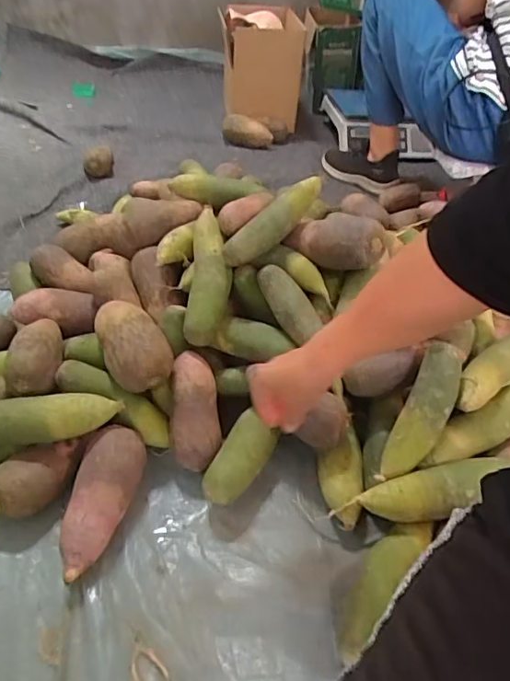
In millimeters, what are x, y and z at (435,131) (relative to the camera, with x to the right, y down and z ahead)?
(376, -436, 1062)

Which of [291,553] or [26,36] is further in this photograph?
[26,36]

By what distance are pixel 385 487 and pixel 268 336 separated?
0.26m

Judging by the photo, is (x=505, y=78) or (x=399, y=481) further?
(x=505, y=78)

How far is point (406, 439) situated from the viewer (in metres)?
0.65

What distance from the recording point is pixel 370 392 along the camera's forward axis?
727 millimetres

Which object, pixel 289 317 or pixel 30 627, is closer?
pixel 30 627

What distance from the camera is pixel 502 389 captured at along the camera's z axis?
73.5 cm

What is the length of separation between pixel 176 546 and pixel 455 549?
41.6 centimetres

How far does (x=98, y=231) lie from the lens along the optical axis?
0.99m

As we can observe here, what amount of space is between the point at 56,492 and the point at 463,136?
38.28 inches

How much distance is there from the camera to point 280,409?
0.54 m

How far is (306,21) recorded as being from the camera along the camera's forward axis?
5.535ft

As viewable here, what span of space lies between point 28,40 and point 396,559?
2.28m

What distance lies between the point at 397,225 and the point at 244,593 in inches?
35.61

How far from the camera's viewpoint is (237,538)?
0.65 metres

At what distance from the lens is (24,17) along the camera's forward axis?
1953 mm

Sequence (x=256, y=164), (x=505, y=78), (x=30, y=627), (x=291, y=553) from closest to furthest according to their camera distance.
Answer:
1. (x=30, y=627)
2. (x=291, y=553)
3. (x=505, y=78)
4. (x=256, y=164)

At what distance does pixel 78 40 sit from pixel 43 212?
50.64 inches

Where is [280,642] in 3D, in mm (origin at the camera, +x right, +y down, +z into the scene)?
(28, 333, 576)

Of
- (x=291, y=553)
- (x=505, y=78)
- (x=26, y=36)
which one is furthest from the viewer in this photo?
(x=26, y=36)

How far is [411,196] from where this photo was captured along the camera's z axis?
1.25m

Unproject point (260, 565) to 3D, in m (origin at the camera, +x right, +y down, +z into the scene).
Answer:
(0.007, 0.273, 0.631)
